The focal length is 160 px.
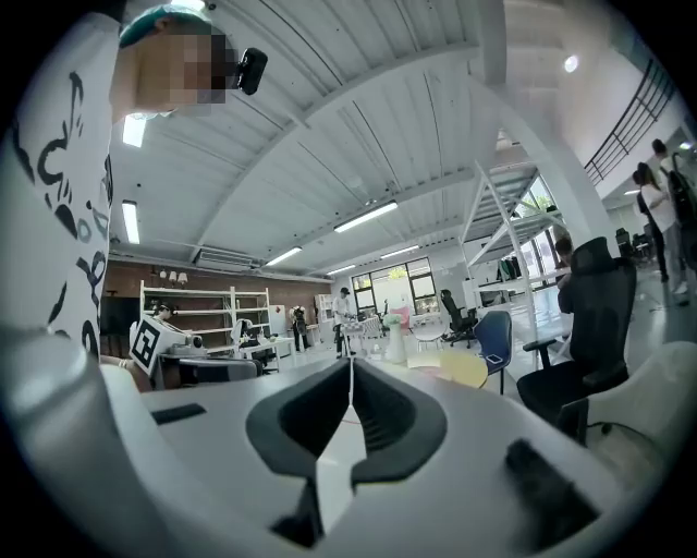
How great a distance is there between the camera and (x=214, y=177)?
5.131ft

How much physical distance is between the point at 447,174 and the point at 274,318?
5390mm

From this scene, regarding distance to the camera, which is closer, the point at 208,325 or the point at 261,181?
the point at 261,181

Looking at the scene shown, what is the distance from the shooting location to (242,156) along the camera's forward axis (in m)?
1.456

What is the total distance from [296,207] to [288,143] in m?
1.457

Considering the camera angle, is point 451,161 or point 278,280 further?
point 278,280

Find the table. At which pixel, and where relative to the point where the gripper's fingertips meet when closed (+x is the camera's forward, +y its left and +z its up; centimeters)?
(471, 367), offset (50.8, -56.2, -36.3)

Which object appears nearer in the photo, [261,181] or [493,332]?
[493,332]

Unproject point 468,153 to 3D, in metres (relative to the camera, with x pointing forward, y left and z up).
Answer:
(1.825, -1.783, 1.925)

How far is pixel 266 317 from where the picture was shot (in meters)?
4.467

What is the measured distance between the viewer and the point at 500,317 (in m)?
1.113

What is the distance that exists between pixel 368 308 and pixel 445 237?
140.99 inches

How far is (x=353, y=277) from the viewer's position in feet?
18.032

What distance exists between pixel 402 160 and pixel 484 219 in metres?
1.402

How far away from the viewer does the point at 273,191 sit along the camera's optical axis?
7.219 feet

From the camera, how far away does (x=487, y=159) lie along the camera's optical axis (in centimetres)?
165.4

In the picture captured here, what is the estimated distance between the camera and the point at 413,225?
4158 millimetres

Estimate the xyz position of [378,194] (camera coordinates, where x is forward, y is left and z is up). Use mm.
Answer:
(2761, -475, 1527)
